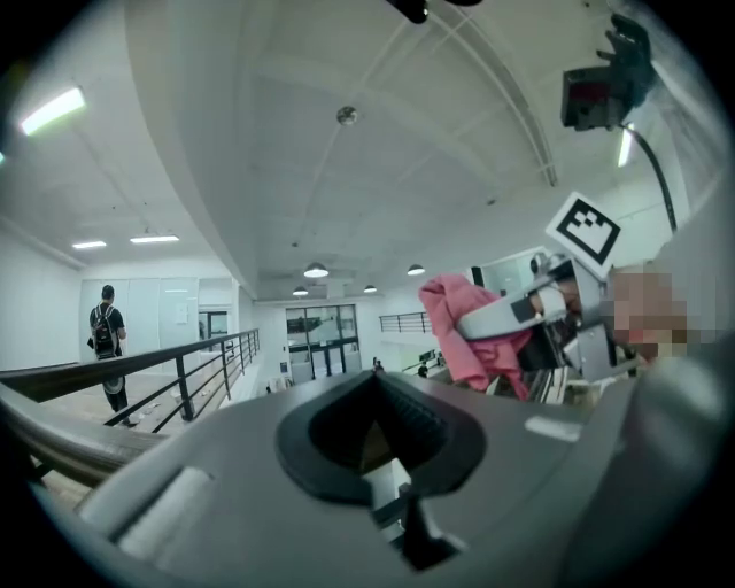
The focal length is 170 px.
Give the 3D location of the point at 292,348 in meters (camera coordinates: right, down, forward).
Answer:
(-3.142, 2.673, 6.569)

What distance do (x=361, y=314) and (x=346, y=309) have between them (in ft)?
2.504

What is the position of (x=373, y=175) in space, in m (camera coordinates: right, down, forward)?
(0.105, -2.016, 2.876)

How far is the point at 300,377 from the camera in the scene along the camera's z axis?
644.0 cm

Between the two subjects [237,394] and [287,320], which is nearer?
[237,394]

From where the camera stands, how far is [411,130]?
1.906 meters

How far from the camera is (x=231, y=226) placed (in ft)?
6.191

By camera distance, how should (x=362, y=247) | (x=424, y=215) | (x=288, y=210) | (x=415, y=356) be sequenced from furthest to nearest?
(x=415, y=356)
(x=362, y=247)
(x=424, y=215)
(x=288, y=210)

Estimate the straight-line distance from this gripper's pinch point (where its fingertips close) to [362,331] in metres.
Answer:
8.351

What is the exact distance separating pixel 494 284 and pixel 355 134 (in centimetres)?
609.7

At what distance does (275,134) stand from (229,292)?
17.841 feet

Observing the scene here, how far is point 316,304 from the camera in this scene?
287.63 inches

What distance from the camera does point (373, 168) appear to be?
8.893 feet

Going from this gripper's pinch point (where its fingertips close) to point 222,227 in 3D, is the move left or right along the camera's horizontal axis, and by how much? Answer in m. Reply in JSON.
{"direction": "left", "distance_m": 1.629}

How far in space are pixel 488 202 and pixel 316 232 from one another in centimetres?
407.3

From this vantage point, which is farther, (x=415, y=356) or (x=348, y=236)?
(x=415, y=356)

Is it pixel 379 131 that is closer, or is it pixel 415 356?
pixel 379 131

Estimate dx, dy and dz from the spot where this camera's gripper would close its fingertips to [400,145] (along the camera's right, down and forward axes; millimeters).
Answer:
(494, -2230, 2137)

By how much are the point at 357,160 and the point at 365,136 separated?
47.6 cm

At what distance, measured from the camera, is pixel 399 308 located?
7616 millimetres

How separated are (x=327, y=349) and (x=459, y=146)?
8.071 metres

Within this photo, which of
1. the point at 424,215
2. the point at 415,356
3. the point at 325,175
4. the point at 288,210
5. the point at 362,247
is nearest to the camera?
the point at 325,175

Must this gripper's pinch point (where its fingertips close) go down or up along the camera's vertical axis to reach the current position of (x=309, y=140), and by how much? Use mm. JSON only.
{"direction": "up", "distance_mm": 2112}

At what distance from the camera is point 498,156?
2.233 m

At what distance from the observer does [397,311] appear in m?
7.650

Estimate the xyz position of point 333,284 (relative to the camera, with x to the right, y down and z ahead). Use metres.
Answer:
(-1.255, -0.002, 6.189)

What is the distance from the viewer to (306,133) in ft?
6.078
